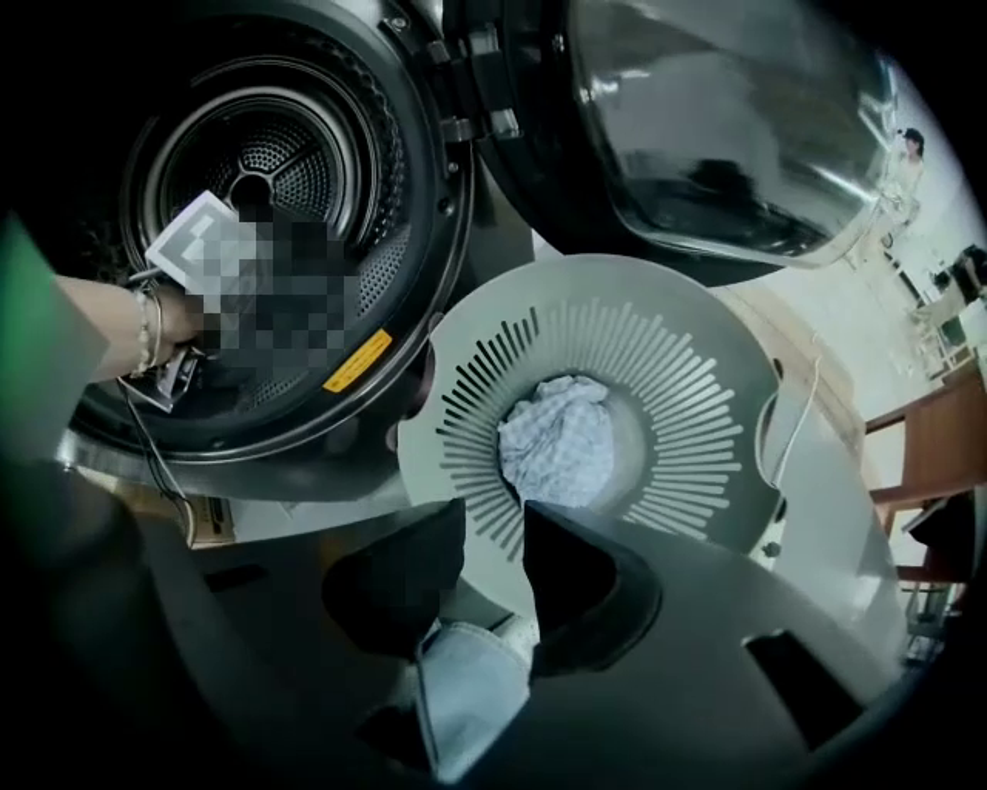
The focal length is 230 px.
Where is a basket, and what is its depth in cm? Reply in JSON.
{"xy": [685, 380], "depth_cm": 25.0}
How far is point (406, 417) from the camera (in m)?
0.219
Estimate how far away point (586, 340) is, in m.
0.339
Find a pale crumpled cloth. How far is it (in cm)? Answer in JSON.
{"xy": [557, 438], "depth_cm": 32.5}
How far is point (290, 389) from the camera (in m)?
0.224
